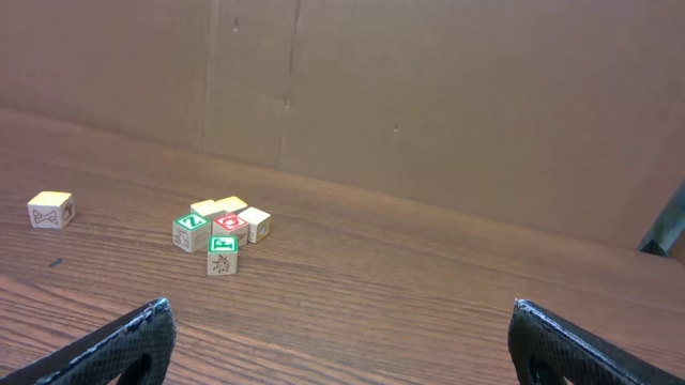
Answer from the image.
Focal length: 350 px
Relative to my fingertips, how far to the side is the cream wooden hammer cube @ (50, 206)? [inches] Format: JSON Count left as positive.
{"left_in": 12.5}
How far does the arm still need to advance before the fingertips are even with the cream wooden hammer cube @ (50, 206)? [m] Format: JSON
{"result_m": 0.260}
